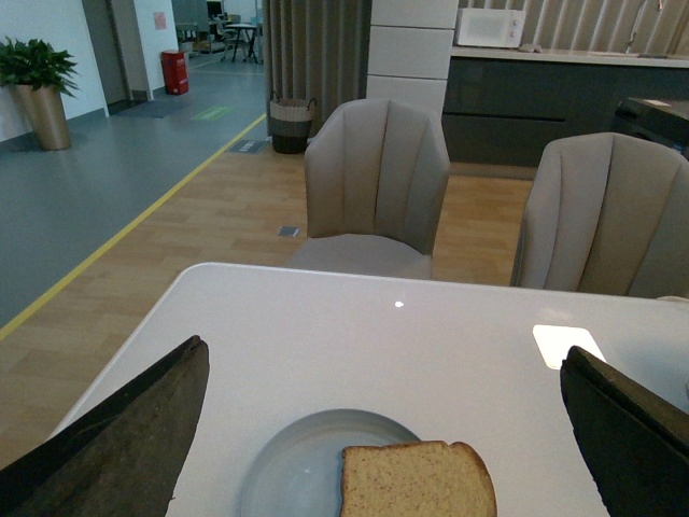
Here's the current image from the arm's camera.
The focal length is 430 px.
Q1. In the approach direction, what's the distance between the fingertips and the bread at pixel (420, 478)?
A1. 0.170 meters along the approach axis.

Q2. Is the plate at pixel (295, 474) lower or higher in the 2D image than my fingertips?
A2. In the 2D image, the plate at pixel (295, 474) appears lower than the fingertips.

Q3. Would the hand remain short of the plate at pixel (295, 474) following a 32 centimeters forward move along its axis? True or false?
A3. False

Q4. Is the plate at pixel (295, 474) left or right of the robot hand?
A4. Pretty sure it's left.

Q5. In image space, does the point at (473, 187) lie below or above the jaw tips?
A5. In the image, the point at (473, 187) is above the jaw tips.

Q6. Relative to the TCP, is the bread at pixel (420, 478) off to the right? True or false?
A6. True

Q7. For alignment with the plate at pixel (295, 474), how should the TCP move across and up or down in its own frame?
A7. The in-plane displacement from the gripper axis to the plate at pixel (295, 474) amounts to 0.059 meters to the left and 0.339 meters down.

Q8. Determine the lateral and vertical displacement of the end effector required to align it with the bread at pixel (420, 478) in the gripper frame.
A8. Move 0.063 meters to the right and 0.307 meters down.

